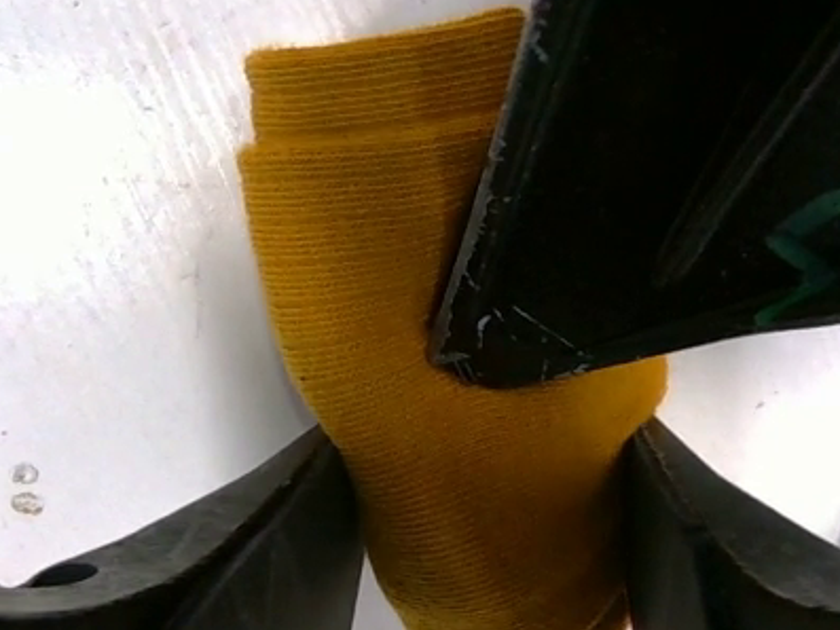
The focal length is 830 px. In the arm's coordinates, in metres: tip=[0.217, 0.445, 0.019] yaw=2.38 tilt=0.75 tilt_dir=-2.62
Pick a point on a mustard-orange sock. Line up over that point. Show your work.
Mustard-orange sock: at (491, 533)
Spot straight below the gripper: (491, 420)
Gap right in the picture ≈ -0.006 m
Gap up in the picture ≈ -0.010 m
Picture right, in the arm's axes = (cos(yaw), sin(yaw)) = (cos(2.38), sin(2.38)) = (-0.724, 0.690)
Picture up, in the arm's axes = (-sin(yaw), cos(yaw)) = (-0.690, -0.724)
Move = gap right · picture right + gap up · picture up = -0.006 · (-0.724, 0.690) + (-0.010) · (-0.690, -0.724) = (0.011, 0.003) m
Target = tip + move = (0.217, 0.445) + (0.011, 0.003) = (0.228, 0.448) m
Length of the move = √(0.011² + 0.003²) = 0.011 m
Lined up to begin with (within 0.02 m)? 0.011 < 0.02, so yes
